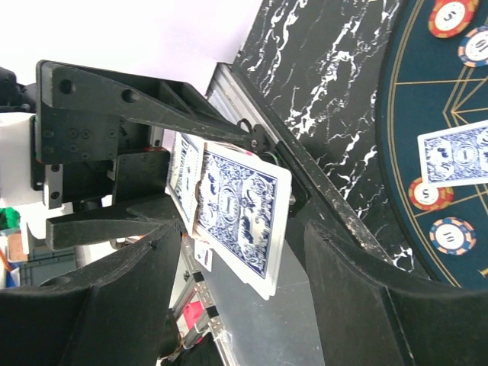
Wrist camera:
How deep is the blue-backed card near x=187, y=154 relative to the fingertips, in the gripper's pointing direction? A rough figure will do. Write numbers in words. three inches
Does the blue-backed card near x=187, y=154 sit on the left-hand side of the gripper in this picture? yes
